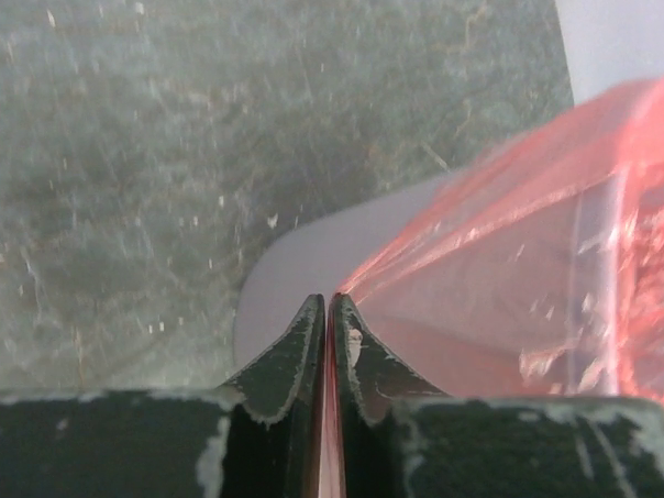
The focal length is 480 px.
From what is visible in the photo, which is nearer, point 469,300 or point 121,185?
point 469,300

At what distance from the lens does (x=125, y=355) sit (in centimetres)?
30.4

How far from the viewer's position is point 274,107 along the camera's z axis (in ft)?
1.286

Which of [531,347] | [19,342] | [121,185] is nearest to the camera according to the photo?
[531,347]

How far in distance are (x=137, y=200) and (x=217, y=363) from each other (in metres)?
0.126

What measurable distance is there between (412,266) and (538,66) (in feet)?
2.135

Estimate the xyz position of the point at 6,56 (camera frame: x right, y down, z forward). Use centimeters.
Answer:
(-19.2, -11.4, 27.8)

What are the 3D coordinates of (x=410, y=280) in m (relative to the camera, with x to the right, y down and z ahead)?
(0.028, 0.011, 0.167)

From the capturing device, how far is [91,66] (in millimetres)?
307

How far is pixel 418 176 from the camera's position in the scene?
0.497 meters

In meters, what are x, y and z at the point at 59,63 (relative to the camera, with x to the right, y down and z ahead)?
(-0.170, -0.116, 0.295)

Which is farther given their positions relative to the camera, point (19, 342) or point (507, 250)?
point (19, 342)

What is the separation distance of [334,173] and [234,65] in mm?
123

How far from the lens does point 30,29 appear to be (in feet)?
0.940

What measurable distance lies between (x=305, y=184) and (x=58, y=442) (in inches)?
14.91

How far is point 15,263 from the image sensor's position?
0.271 m

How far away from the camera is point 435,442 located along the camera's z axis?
0.103ft

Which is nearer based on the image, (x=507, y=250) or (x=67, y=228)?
(x=507, y=250)

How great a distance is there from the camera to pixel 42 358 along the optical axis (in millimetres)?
275

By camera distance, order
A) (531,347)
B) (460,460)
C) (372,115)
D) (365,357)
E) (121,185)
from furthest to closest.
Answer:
(372,115) > (121,185) > (531,347) > (365,357) > (460,460)

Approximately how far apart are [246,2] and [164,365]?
290 mm

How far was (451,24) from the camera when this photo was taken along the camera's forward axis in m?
0.563

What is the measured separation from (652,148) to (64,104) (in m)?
0.312
